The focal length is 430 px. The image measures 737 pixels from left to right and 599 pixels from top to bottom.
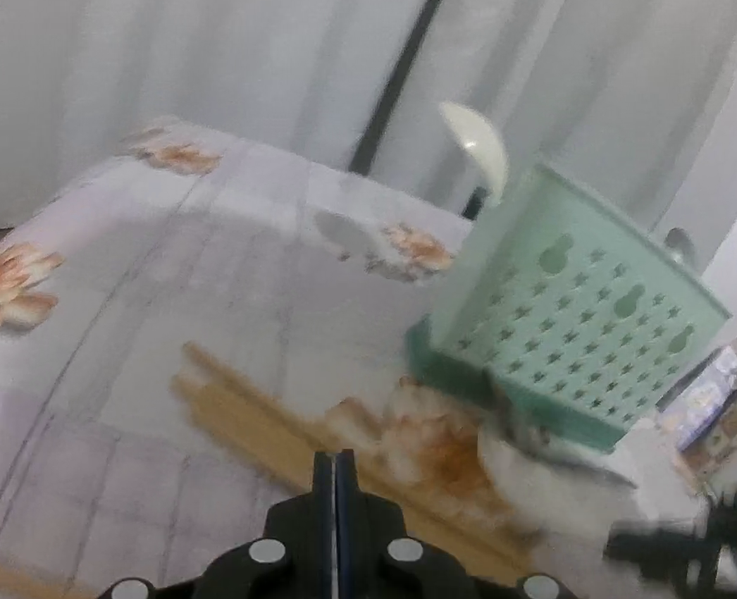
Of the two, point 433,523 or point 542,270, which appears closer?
point 433,523

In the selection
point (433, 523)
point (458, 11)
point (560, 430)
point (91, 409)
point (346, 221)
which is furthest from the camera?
point (458, 11)

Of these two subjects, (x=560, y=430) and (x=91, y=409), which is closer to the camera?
(x=91, y=409)

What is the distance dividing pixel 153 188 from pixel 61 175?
0.709 metres

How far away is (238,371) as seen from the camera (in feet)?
0.633

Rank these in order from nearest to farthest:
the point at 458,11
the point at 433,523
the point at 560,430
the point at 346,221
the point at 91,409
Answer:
the point at 91,409 → the point at 433,523 → the point at 560,430 → the point at 346,221 → the point at 458,11

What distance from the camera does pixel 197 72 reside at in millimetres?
729

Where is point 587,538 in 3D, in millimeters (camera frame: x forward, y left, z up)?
(195, -129, -128)

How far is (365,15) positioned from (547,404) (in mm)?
820

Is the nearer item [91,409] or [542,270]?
[91,409]

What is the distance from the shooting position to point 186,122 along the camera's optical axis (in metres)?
0.506

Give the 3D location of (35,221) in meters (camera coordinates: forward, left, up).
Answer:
(0.218, 0.212, 0.060)

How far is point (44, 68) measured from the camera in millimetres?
627

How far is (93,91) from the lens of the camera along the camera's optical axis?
686 mm

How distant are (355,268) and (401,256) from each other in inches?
2.74

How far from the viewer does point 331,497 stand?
9.0cm

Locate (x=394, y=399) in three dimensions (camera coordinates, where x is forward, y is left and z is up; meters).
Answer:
(0.224, -0.014, -0.052)

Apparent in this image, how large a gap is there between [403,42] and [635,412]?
836 millimetres

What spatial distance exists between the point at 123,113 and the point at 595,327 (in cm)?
89.9

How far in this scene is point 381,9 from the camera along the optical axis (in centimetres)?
74.8

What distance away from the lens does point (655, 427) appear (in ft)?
1.112

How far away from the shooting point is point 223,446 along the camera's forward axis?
6.14 inches

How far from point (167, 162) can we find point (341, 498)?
0.375 metres
